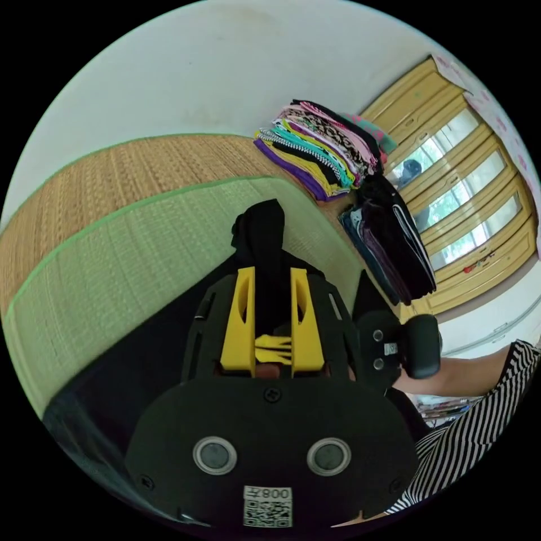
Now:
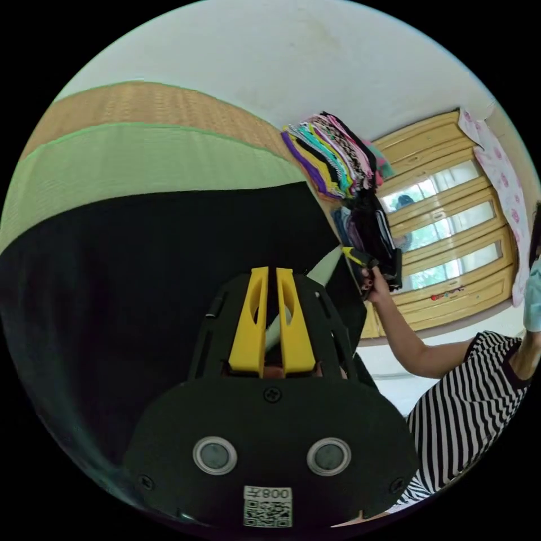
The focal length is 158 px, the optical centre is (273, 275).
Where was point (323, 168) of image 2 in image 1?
[314, 169]
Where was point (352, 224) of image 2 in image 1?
[367, 231]
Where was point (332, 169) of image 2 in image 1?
[326, 168]
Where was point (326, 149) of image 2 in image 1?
[312, 144]
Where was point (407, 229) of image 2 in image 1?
[425, 201]
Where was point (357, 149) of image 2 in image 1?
[348, 134]
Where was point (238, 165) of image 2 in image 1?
[193, 229]
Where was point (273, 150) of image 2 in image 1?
[248, 171]
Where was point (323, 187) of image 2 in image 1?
[321, 194]
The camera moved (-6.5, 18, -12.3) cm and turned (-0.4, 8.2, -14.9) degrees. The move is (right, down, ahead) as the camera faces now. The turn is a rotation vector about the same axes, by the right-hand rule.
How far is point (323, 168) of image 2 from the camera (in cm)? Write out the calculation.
Same point in image 1: (314, 169)
Lens distortion: too large to triangulate
Estimated depth ≈ 69.5 cm
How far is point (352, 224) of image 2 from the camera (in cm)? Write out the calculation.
Same point in image 1: (367, 231)
Lens distortion: too large to triangulate
Estimated depth ≈ 74.6 cm
